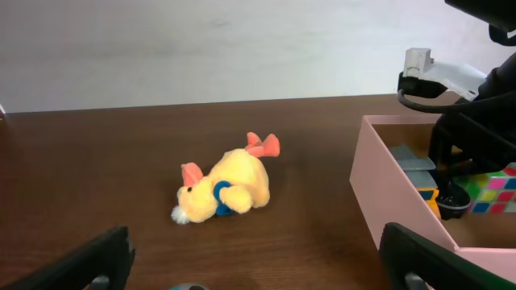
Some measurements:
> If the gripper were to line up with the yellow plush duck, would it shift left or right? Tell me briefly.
In this image, the yellow plush duck sits on the gripper's left.
